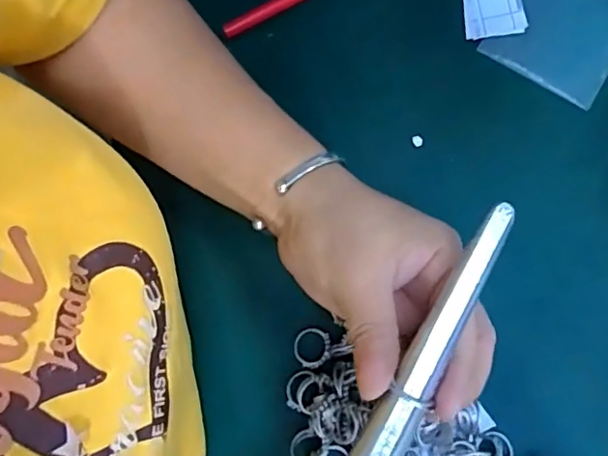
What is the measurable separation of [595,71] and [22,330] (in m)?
0.336

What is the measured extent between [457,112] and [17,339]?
0.264 meters

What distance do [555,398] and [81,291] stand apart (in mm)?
255

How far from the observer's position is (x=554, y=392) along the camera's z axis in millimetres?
306

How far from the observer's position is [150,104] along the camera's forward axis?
0.895ft

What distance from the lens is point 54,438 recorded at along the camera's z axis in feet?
0.641

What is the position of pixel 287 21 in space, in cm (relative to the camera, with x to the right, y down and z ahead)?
(-1.0, -13.5, 35.8)

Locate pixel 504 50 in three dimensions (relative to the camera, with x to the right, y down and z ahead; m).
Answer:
(0.128, -0.113, 0.336)

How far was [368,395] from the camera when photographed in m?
0.218

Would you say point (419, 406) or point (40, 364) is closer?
point (40, 364)

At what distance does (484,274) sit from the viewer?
0.218 meters

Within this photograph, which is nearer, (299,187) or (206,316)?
(299,187)

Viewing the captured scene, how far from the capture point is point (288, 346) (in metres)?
0.327

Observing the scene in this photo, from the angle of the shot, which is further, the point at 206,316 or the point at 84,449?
the point at 206,316

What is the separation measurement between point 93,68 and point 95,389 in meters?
0.147

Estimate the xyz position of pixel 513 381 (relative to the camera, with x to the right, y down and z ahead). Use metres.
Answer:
(0.120, 0.088, 0.308)

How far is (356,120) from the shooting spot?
0.345m

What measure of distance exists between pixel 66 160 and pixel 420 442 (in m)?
0.215

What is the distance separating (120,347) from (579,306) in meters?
0.250

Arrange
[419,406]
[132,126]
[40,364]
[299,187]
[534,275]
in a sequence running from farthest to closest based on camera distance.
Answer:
[534,275], [132,126], [299,187], [419,406], [40,364]

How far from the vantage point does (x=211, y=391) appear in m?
0.330

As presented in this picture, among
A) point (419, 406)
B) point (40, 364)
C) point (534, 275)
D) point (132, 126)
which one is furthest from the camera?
point (534, 275)

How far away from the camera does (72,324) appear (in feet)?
0.648
